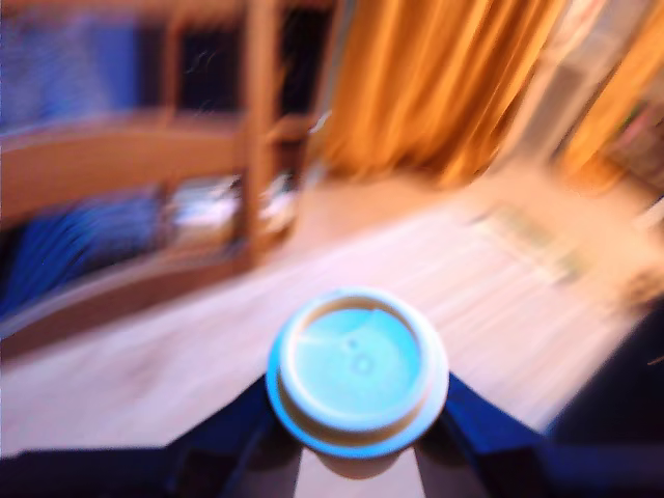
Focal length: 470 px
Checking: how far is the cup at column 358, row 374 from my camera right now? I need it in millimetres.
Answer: The cup at column 358, row 374 is at a depth of 90 millimetres.
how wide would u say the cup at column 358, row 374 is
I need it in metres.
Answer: The span of the cup at column 358, row 374 from edge to edge is 0.033 metres.
